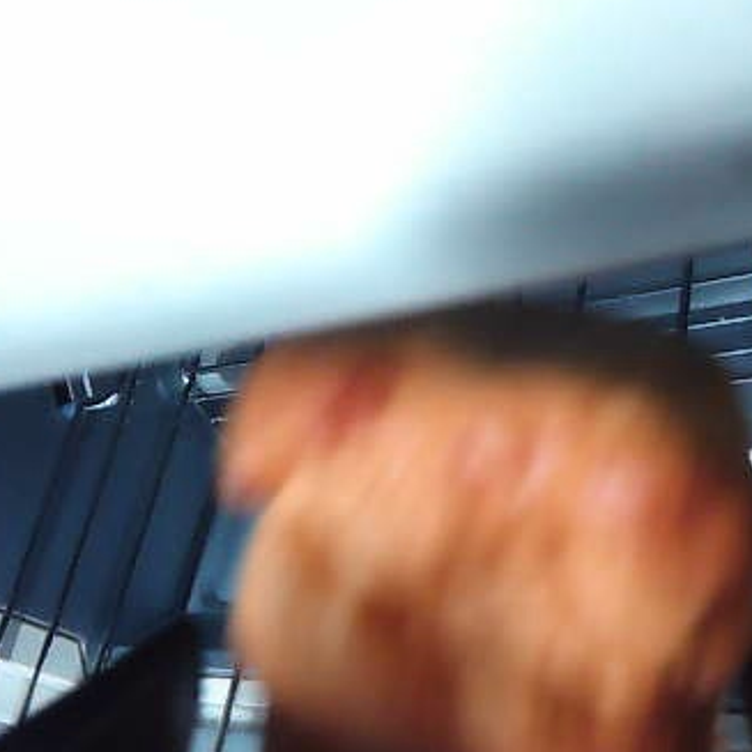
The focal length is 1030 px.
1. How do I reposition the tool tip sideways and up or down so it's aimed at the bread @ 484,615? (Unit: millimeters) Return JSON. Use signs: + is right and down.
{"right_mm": 1, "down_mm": -19}
